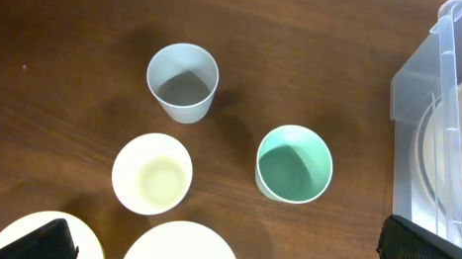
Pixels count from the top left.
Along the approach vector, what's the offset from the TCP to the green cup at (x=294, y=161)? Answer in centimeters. Roughly 26.2 cm ahead of the tips.
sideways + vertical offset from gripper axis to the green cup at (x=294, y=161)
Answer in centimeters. Shift 7.9 cm to the right and 14.5 cm down.
